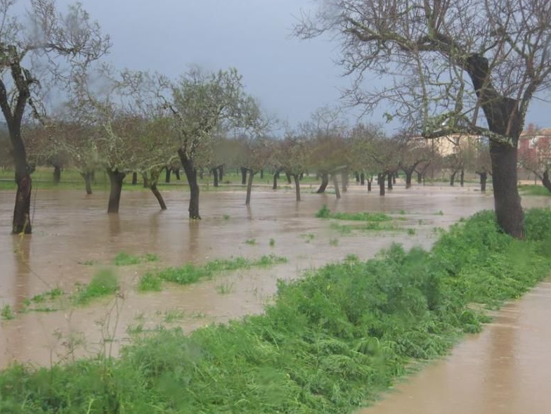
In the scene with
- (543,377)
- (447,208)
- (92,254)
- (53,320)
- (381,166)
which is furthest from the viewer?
(381,166)

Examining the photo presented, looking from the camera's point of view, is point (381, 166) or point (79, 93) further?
point (381, 166)

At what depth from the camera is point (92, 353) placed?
665 centimetres

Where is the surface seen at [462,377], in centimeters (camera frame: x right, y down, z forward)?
(198, 180, 739)

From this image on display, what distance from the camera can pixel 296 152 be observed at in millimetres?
51507

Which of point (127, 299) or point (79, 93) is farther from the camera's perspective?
point (79, 93)

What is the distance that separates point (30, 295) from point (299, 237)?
11.0m

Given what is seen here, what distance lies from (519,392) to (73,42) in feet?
52.7

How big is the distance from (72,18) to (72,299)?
11831mm

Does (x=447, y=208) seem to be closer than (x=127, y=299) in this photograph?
No

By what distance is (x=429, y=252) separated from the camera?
44.7 feet

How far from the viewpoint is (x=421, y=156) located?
6701cm

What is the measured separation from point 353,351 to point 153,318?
2.76 m

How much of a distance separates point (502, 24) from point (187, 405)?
1325cm

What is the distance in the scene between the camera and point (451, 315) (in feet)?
31.8

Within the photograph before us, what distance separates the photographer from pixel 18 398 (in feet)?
16.0

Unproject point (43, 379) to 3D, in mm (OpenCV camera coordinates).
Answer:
(-1697, 1267, 5079)

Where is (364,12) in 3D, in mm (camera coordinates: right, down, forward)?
(2059, -4511, 16198)

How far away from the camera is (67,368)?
17.6 ft

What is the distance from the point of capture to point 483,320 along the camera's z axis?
9.93 meters

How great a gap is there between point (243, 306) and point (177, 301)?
104 centimetres

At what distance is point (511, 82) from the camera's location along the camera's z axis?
53.1 feet

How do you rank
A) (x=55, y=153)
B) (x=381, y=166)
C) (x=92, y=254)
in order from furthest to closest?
(x=381, y=166) → (x=92, y=254) → (x=55, y=153)
